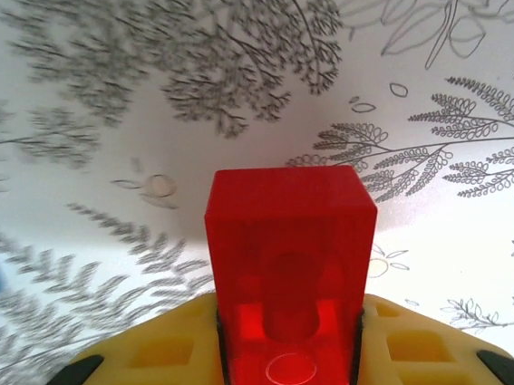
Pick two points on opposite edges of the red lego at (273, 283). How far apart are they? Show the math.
Physical size ≈ 3.1 cm
Endpoints: (215, 283), (364, 283)
Size in the image = 364 - 215 = 149 px
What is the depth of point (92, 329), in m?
0.125
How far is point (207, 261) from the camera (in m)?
0.114
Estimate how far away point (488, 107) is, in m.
0.097
